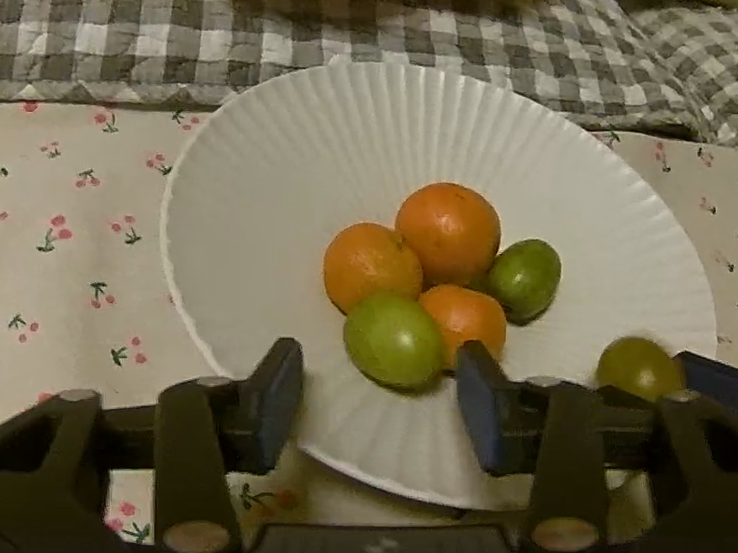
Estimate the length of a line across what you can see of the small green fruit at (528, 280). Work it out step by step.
Physical size: about 2.9 cm
Edges: (504, 249), (548, 306)
Apparent size = sqrt((548 - 504)^2 + (306 - 249)^2) = 72 px
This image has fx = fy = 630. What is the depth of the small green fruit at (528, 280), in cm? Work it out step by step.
Depth = focal length * physical size / apparent size = 630 * 2.9 / 72 = 25.4 cm
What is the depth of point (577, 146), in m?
0.293
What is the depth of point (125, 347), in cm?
20.1
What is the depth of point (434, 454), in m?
0.170
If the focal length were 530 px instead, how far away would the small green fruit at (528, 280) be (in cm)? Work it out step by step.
Depth = focal length * physical size / apparent size = 530 * 2.9 / 72 = 21.3 cm
